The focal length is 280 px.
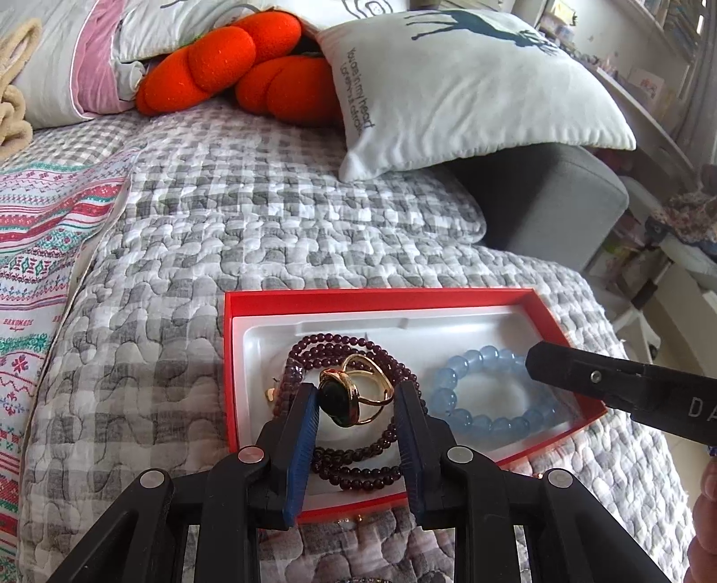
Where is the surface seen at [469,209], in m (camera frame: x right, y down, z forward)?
(0.146, -0.121, 0.406)

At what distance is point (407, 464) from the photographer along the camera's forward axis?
0.084 meters

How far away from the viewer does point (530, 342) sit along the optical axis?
0.178m

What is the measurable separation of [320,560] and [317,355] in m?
0.096

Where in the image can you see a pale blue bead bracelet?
(466,390)

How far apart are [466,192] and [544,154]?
14.3cm

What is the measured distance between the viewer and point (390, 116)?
324 millimetres

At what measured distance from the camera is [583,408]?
0.144 metres

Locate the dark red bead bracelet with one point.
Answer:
(360, 453)

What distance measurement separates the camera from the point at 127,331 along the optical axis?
0.532 feet

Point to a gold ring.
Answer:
(354, 395)

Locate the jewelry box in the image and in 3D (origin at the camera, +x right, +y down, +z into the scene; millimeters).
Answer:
(529, 297), at (108, -2, 190)

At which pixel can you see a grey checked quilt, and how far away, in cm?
(188, 287), 19.5 cm

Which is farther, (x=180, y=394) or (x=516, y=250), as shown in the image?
(x=516, y=250)

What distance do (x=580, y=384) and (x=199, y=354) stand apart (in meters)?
0.191

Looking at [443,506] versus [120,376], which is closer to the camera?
[443,506]

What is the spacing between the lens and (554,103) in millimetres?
287

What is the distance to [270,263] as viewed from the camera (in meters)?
0.228

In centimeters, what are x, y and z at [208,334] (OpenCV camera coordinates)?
(-8.8, 1.9, 17.8)

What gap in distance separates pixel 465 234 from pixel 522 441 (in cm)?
28.7

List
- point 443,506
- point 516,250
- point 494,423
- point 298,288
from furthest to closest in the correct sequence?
1. point 516,250
2. point 298,288
3. point 494,423
4. point 443,506

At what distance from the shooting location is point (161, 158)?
327mm
